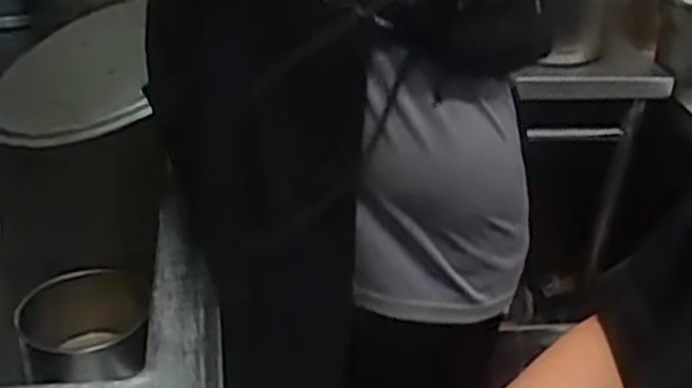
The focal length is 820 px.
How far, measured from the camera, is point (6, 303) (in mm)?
1140

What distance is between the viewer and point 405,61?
701 millimetres

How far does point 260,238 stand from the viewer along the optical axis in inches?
26.61

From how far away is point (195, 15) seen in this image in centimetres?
70.9

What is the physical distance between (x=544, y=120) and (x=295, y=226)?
2.490 feet

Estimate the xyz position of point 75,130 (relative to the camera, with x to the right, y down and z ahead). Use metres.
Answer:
(-0.317, -0.075, 0.981)

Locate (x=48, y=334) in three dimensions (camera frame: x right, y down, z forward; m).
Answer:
(-0.426, 0.202, 1.207)

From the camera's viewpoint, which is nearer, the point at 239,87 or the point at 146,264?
the point at 239,87

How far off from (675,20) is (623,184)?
294 millimetres

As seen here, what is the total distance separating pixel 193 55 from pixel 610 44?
0.992m

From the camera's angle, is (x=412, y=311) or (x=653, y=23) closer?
(x=412, y=311)

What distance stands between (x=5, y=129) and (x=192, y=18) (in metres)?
0.455

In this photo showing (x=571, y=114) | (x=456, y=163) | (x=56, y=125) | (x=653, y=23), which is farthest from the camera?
(x=653, y=23)

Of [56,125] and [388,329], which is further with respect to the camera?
[56,125]

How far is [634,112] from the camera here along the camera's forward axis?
4.504ft

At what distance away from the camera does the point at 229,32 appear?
2.396ft

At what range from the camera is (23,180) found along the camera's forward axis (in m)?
1.003

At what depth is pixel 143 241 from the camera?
3.686ft

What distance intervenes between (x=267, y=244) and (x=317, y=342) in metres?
0.135

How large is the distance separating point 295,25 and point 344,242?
0.201 metres

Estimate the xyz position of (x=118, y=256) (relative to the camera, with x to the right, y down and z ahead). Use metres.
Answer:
(-0.308, 0.085, 1.133)

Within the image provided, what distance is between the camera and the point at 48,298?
1.173 meters

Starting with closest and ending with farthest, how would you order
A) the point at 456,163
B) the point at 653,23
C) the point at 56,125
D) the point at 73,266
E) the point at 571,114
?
the point at 456,163 < the point at 56,125 < the point at 73,266 < the point at 571,114 < the point at 653,23
